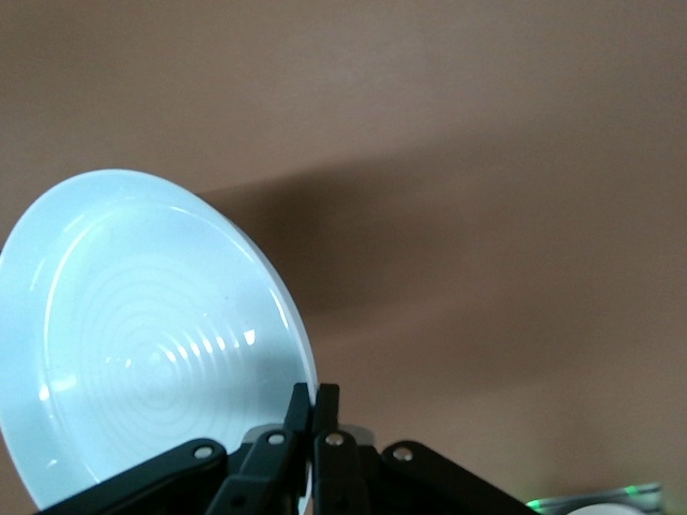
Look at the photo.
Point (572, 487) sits 23 in from the camera.
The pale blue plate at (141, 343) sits 7 in from the camera.
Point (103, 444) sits 8 in from the camera.
